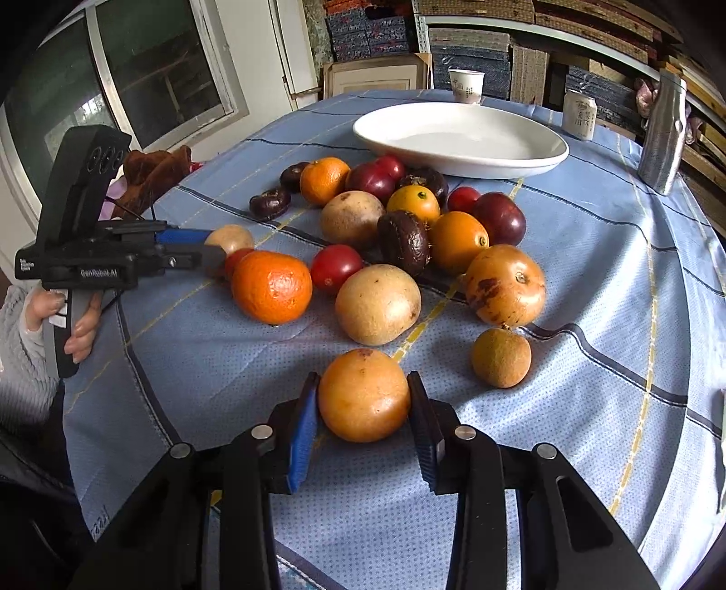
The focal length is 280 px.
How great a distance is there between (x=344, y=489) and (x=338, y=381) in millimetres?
46

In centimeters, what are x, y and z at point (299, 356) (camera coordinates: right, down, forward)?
(-3.4, 2.5, 14.2)

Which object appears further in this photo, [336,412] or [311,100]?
[311,100]

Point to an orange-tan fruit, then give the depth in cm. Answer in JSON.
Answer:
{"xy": [363, 400], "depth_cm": 9.9}

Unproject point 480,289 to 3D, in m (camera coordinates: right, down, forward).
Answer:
(0.055, -0.010, 0.125)

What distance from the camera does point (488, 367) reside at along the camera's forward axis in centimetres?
11.5

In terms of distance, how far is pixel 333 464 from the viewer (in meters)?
0.104

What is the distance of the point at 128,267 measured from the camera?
11.4cm

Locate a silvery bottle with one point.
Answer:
[662,135]

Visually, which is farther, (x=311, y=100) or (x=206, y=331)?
(x=311, y=100)

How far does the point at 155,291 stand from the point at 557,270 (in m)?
0.324

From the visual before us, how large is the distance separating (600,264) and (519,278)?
10.7 centimetres

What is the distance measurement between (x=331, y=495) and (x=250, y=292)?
105mm

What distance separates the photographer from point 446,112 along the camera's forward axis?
0.334m

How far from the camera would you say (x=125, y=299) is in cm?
19.6

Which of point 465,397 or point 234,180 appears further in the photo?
point 234,180

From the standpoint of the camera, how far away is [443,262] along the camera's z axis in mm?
154

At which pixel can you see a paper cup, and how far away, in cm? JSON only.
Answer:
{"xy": [467, 86], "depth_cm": 37.8}

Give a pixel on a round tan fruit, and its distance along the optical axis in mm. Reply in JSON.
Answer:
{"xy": [230, 236], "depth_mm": 186}

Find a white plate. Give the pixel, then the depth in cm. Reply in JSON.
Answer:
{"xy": [453, 135], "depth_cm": 30.7}

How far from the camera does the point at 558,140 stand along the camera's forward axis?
0.229 m

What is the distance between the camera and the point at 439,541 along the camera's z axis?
0.079 m

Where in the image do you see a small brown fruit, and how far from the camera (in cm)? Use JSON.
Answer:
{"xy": [500, 358], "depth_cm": 11.1}
